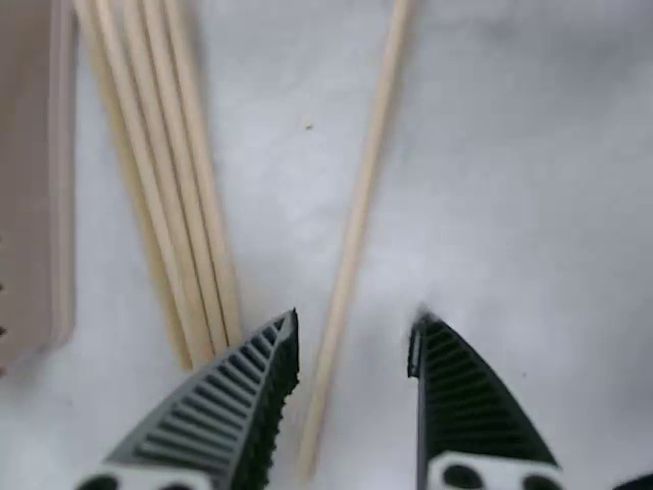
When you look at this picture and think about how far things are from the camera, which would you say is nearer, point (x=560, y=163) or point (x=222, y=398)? point (x=222, y=398)
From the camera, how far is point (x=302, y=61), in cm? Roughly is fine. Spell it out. fifteen centimetres
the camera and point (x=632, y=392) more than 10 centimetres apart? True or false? true
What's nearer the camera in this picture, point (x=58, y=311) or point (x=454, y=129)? point (x=454, y=129)
